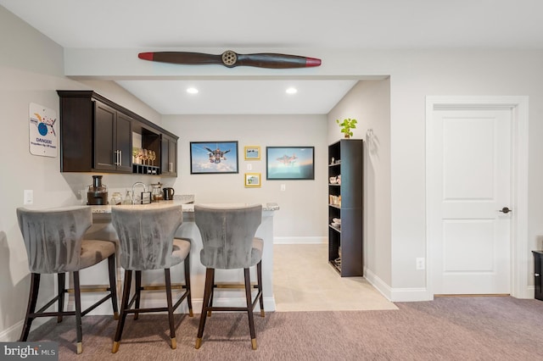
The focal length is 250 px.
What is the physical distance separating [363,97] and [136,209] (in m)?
2.84

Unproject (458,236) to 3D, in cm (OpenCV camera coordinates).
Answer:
(193, 57, 259)

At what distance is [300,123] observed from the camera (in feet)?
16.1

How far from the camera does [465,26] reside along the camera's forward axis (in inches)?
84.7

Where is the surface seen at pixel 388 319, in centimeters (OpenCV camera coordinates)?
(101, 121, 218)

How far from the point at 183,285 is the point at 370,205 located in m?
2.22

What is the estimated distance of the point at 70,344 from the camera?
188 cm

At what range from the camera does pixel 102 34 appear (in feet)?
7.31

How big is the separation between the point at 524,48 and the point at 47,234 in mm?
4485

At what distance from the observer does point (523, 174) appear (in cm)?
252

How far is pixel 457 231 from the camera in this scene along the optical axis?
102 inches

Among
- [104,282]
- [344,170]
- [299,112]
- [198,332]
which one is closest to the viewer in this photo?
[198,332]

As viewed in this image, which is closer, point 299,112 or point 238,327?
point 238,327

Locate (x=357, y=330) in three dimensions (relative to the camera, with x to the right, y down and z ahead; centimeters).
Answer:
(70, 122, 203)

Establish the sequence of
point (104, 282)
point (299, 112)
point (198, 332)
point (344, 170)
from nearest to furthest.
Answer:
point (198, 332) < point (104, 282) < point (344, 170) < point (299, 112)

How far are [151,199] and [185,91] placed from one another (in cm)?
178

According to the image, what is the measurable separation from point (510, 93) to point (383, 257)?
210 centimetres

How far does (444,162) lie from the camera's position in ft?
8.48

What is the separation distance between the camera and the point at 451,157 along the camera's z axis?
258cm

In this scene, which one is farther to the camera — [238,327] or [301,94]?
[301,94]

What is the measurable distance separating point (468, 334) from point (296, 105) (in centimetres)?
359

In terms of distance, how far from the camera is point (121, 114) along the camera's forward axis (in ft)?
9.55

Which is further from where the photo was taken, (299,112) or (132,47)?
(299,112)
